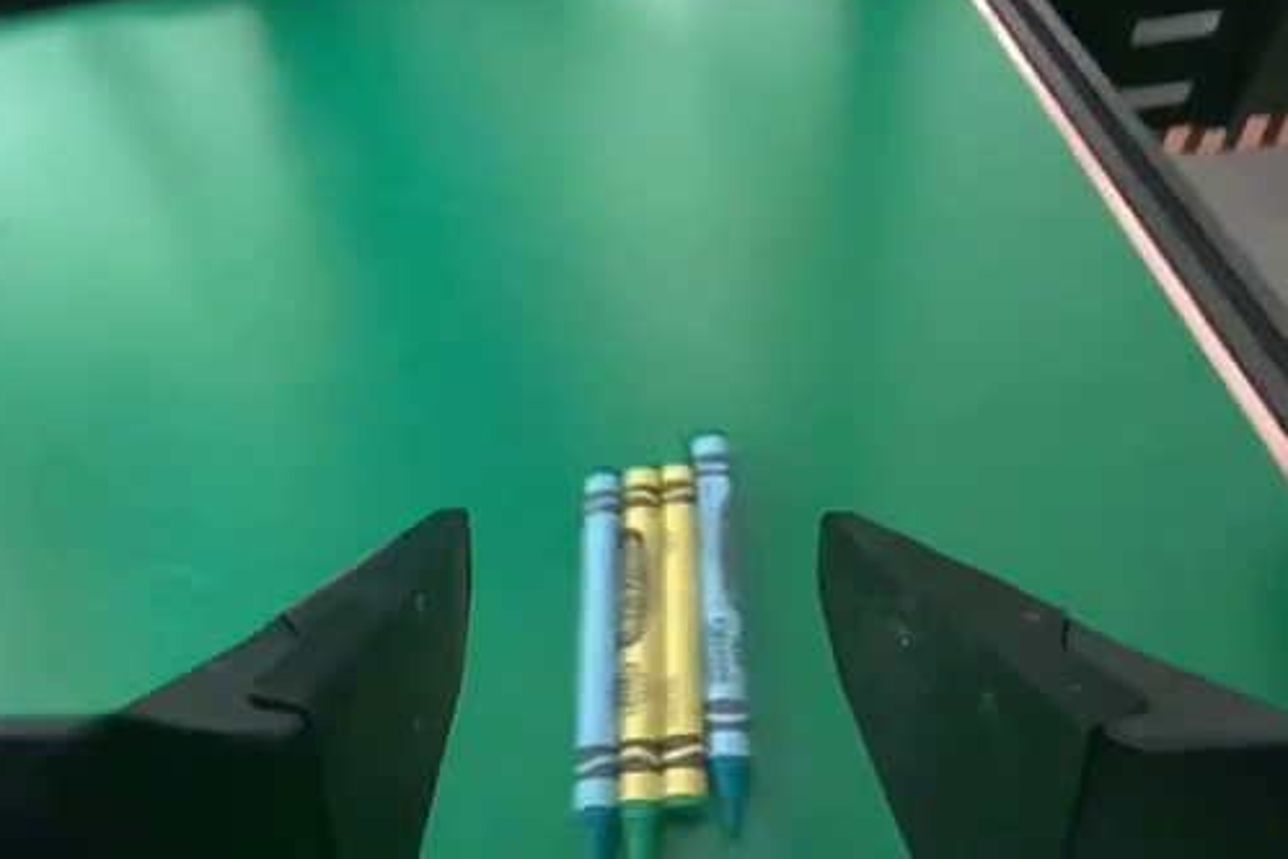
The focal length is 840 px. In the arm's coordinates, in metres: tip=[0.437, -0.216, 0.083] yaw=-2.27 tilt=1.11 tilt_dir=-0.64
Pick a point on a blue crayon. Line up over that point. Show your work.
Blue crayon: at (709, 454)
Spot straight below the gripper: (666, 749)
Gap right in the image ~ 0.016 m
Gap up in the image ~ 0.070 m
Image right, in the arm's axes = (cos(yaw), sin(yaw)) = (cos(-2.27), sin(-2.27)) = (-0.644, -0.765)
Image up, in the arm's axes = (-sin(yaw), cos(yaw)) = (0.765, -0.644)
Move = gap right * image right + gap up * image up = 0.016 * (-0.644, -0.765) + 0.070 * (0.765, -0.644) = (0.043, -0.057) m
Target = tip + move = (0.437, -0.216) + (0.043, -0.057) = (0.480, -0.273) m
Distance to move = sqrt(0.043**2 + (-0.057)**2) = 0.071 m
Lined up before moving (within 0.02 m)? 0.071 >= 0.02, so no
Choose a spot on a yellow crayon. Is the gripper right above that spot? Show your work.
Yellow crayon: at (681, 617)
Spot straight below the gripper: (666, 749)
Gap right in the image ~ 0.005 m
Gap up in the image ~ 0.028 m
Image right, in the arm's axes = (cos(yaw), sin(yaw)) = (cos(-2.27), sin(-2.27)) = (-0.644, -0.765)
Image up, in the arm's axes = (-sin(yaw), cos(yaw)) = (0.765, -0.644)
Move = gap right * image right + gap up * image up = 0.005 * (-0.644, -0.765) + 0.028 * (0.765, -0.644) = (0.018, -0.022) m
Target = tip + move = (0.437, -0.216) + (0.018, -0.022) = (0.455, -0.238) m
Distance to move = sqrt(0.018**2 + (-0.022)**2) = 0.028 m
Lined up (within 0.02 m)? 0.028 >= 0.02, so no
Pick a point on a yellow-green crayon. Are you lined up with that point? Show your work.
Yellow-green crayon: at (642, 500)
Spot straight below the gripper: (666, 749)
Gap right in the image ~ -0.001 m
Gap up in the image ~ 0.058 m
Image right, in the arm's axes = (cos(yaw), sin(yaw)) = (cos(-2.27), sin(-2.27)) = (-0.644, -0.765)
Image up, in the arm's axes = (-sin(yaw), cos(yaw)) = (0.765, -0.644)
Move = gap right * image right + gap up * image up = -0.001 * (-0.644, -0.765) + 0.058 * (0.765, -0.644) = (0.045, -0.037) m
Target = tip + move = (0.437, -0.216) + (0.045, -0.037) = (0.482, -0.253) m
Distance to move = sqrt(0.045**2 + (-0.037)**2) = 0.058 m
Lined up (within 0.02 m)? 0.058 >= 0.02, so no
